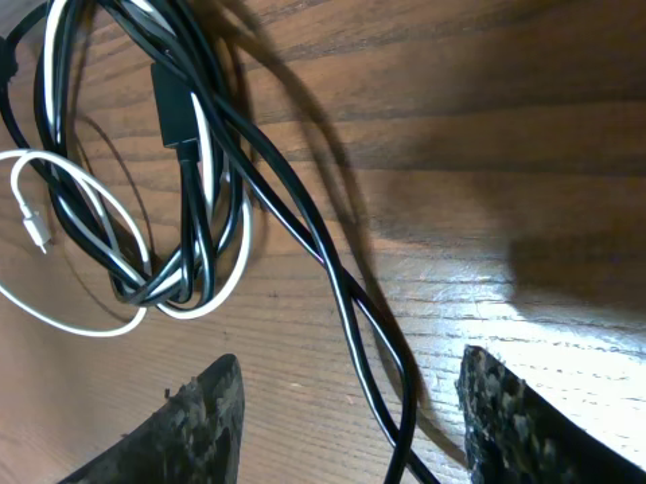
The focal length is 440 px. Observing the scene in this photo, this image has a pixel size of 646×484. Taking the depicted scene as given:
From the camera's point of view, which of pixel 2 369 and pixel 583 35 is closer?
pixel 583 35

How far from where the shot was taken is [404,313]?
0.129 meters

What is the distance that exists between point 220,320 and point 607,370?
0.454 ft

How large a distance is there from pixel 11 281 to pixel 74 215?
159 mm

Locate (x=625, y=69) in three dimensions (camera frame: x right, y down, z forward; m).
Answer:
(0.060, -0.034, 0.083)

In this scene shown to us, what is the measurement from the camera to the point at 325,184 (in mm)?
134

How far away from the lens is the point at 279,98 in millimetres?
137

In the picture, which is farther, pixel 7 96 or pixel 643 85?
pixel 7 96

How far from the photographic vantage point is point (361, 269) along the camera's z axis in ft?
0.439

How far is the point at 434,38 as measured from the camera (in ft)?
0.342

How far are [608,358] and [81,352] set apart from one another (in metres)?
0.287

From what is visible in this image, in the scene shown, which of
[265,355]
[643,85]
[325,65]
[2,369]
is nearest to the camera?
[643,85]

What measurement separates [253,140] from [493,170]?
6.8cm

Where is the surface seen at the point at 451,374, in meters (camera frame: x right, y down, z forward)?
(0.037, 0.038, 0.124)

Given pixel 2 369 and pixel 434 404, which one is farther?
pixel 2 369

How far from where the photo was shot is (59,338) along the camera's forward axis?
0.295 metres

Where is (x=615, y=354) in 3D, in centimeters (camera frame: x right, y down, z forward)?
(6.7, 2.6, 9.7)

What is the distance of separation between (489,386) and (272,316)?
0.322ft

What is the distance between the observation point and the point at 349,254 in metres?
0.135

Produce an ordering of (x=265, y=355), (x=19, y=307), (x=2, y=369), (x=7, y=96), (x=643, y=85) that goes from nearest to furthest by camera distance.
(x=643, y=85), (x=265, y=355), (x=7, y=96), (x=19, y=307), (x=2, y=369)

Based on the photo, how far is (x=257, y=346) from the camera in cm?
17.4

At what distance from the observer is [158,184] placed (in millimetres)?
186

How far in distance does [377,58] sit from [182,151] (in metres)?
0.072
